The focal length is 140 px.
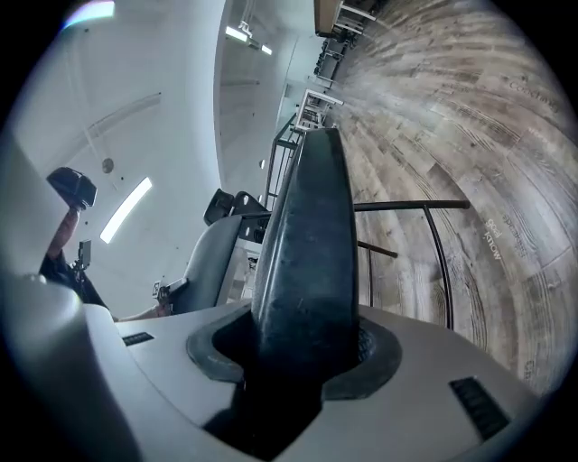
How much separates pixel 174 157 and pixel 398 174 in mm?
4282

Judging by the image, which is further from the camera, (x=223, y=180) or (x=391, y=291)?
(x=223, y=180)

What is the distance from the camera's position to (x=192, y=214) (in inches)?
168.14

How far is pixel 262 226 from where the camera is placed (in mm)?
1241

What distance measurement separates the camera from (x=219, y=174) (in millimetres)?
2862

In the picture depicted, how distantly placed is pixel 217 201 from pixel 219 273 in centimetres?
73.8

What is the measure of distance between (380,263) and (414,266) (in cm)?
19.7

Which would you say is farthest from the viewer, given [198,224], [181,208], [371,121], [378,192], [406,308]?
[198,224]

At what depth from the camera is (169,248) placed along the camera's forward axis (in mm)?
3375

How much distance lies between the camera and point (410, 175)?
516mm

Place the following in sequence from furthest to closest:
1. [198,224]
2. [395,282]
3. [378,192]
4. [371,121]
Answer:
1. [198,224]
2. [371,121]
3. [378,192]
4. [395,282]

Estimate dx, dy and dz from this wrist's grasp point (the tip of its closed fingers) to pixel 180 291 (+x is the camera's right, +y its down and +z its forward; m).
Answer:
(-0.393, 0.166, 0.274)

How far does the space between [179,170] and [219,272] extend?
13.447 ft

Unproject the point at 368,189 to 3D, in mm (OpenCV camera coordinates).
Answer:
(532, -289, 860)

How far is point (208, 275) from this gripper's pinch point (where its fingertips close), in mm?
422

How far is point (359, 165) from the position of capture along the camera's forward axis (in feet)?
3.404

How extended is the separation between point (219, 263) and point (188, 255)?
216.02 inches

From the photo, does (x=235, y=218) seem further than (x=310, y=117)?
No

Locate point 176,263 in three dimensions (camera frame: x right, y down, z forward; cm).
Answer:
(-399.2, 112.6, 380.4)

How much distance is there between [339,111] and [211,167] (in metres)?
2.958

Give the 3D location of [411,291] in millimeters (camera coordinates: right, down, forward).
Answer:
(469, 244, 411)

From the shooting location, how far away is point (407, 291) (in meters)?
0.428

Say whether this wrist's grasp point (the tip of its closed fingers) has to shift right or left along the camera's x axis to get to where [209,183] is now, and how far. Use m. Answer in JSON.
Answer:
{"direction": "left", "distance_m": 2.144}

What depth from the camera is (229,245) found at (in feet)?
1.452

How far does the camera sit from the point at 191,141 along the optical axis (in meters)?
2.204

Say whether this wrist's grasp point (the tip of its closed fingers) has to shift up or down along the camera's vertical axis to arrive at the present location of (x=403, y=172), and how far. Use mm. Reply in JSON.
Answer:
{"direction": "up", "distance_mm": 354}

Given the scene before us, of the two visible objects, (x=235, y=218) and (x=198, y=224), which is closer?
(x=235, y=218)
